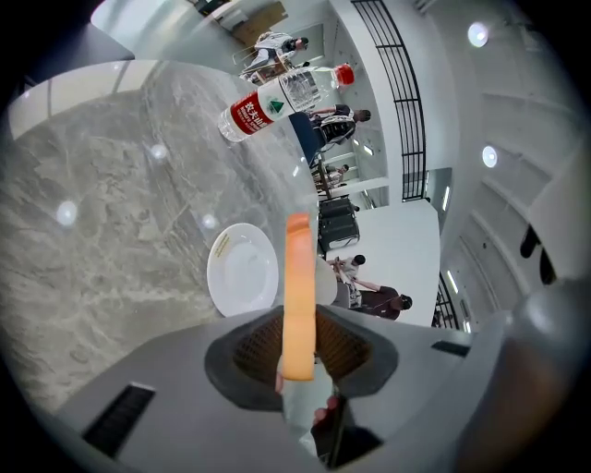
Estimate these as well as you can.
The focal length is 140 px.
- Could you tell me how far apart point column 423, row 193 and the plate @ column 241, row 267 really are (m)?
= 5.62
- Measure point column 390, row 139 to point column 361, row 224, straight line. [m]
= 2.45
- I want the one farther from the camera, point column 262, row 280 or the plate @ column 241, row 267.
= point column 262, row 280
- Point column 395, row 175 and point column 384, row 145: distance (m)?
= 0.95
